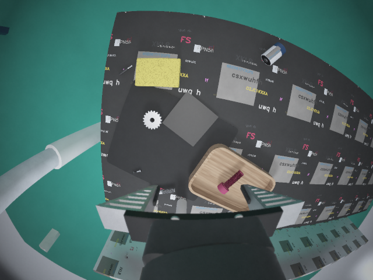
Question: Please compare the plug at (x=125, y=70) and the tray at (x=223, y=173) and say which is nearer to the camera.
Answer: the plug

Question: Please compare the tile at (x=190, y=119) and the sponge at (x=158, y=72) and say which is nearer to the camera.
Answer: the sponge

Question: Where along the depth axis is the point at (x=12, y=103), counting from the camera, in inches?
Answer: 43.0 inches

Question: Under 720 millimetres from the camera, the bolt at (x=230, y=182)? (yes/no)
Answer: yes

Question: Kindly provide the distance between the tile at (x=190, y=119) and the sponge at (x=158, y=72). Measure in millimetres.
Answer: 130 millimetres

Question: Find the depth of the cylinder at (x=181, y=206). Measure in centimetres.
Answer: 40.9 centimetres

